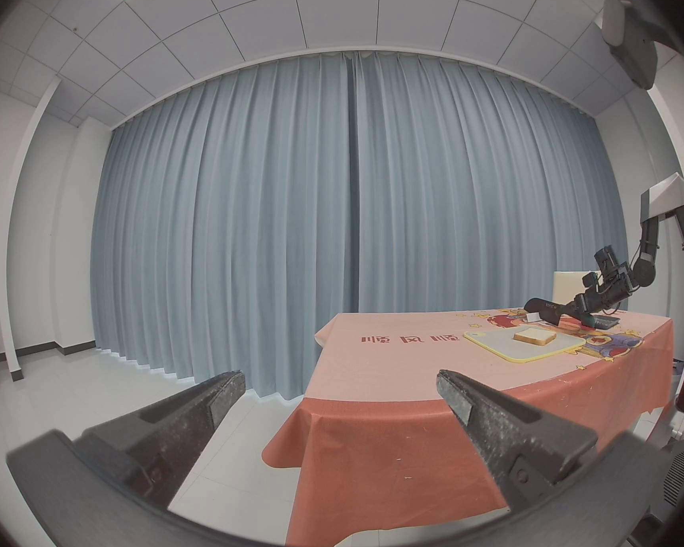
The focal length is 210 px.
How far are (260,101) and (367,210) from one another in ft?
4.319

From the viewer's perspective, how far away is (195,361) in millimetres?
1306

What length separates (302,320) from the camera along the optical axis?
1286 mm

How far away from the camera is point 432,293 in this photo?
1.232m

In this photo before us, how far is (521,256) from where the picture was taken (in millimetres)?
1189

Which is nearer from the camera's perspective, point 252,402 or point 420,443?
point 420,443

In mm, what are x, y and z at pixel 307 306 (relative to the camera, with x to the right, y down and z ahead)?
(-210, 203, 1256)

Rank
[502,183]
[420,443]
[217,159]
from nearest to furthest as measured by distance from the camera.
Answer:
[420,443] < [502,183] < [217,159]

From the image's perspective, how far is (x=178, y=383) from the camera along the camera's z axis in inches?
49.60

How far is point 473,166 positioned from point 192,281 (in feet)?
7.185

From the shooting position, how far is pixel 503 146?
46.37 inches

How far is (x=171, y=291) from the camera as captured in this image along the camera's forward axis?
1.324 metres

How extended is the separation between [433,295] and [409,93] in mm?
1501

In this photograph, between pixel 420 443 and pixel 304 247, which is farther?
pixel 304 247

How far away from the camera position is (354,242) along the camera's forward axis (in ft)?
4.129

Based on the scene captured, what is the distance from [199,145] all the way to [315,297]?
5.237ft

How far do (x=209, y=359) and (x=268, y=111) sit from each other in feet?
6.389

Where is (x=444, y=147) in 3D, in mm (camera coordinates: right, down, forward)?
(711, -863, 1194)

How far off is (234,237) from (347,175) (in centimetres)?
86.4

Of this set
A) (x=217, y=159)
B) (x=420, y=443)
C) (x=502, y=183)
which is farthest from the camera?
(x=217, y=159)

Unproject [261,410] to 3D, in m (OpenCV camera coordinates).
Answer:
(-0.528, 0.919, 1.158)

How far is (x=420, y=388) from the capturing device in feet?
0.802

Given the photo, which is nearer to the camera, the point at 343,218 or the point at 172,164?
the point at 343,218
